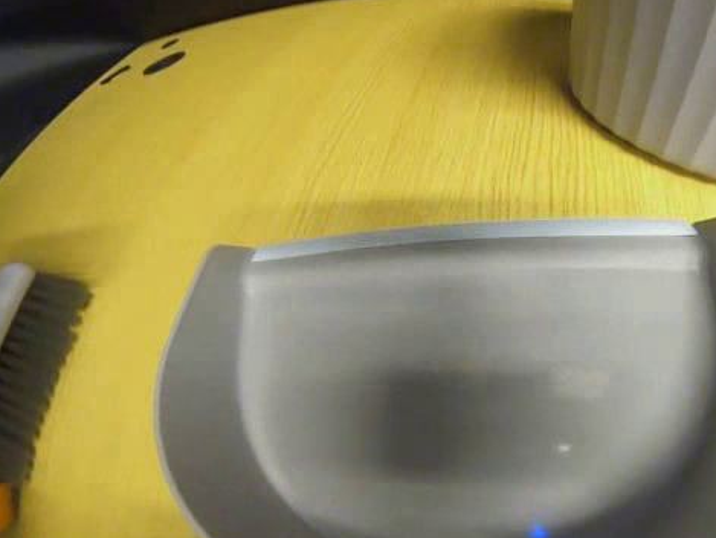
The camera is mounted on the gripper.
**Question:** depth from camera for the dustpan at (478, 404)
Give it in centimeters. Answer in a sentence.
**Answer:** Along the camera's viewing axis, the dustpan at (478, 404) is 15.9 cm out.

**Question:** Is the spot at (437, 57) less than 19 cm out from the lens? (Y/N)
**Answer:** N

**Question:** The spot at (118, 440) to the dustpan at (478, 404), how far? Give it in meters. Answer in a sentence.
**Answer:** From the spot at (118, 440) to the dustpan at (478, 404) it is 0.171 m.

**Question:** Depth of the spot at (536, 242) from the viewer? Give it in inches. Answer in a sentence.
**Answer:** In this image, the depth of the spot at (536, 242) is roughly 6.8 in.

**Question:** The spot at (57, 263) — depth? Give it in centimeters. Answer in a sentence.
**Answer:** In this image, the depth of the spot at (57, 263) is roughly 29.2 cm.

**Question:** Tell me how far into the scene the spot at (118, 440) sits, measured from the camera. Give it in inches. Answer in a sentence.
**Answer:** The distance between the lens and the spot at (118, 440) is 8.0 in.

